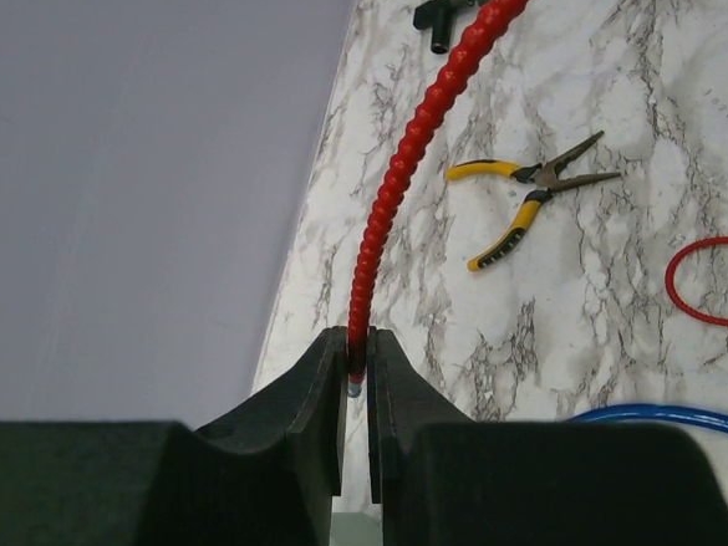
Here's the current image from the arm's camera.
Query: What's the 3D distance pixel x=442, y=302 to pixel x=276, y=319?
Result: 24.0 cm.
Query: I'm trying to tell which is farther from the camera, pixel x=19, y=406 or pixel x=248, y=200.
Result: Pixel x=248, y=200.
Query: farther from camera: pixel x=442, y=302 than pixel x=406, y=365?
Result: Yes.
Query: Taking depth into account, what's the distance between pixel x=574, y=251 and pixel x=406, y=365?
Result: 34.0 cm.
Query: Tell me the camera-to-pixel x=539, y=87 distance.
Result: 46.2 cm.
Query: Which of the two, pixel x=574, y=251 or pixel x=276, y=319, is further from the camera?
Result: Pixel x=276, y=319.
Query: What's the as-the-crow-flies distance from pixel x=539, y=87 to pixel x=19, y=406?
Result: 56.1 cm.
